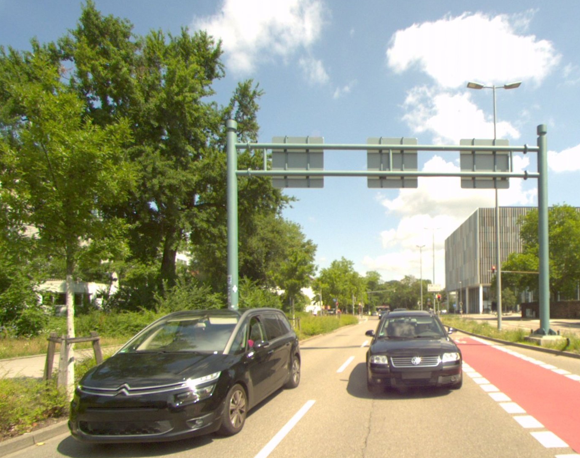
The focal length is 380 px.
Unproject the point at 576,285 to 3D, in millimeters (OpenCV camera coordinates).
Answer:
(37472, 6496, 42941)

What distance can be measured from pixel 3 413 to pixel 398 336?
22.8ft

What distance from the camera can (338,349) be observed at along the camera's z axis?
15.4 m

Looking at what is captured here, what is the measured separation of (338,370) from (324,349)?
18.7 feet

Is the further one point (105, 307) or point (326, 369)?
point (105, 307)

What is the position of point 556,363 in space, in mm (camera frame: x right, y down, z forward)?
(6837, 3342, 8210)

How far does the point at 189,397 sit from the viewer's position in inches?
174

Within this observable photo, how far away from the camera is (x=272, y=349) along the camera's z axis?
6559 millimetres

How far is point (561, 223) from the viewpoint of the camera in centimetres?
4675

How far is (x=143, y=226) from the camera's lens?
992 inches

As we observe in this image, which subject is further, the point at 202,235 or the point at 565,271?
the point at 565,271

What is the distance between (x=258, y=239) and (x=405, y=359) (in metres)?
32.6

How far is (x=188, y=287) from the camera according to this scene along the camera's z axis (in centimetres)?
2636

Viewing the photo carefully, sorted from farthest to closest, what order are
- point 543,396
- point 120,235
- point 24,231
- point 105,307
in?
1. point 105,307
2. point 120,235
3. point 24,231
4. point 543,396

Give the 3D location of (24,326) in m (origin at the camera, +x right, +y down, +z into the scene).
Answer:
(-9.00, 3.68, 15.97)

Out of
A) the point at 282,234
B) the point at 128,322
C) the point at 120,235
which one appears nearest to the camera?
the point at 120,235

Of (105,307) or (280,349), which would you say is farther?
(105,307)

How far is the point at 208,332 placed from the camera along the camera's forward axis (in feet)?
19.8

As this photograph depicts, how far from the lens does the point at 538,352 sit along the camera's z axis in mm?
9885

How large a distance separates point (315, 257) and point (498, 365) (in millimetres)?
37413

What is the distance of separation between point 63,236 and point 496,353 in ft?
37.4

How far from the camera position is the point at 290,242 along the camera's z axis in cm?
3961

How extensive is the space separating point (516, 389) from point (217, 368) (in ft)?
17.6
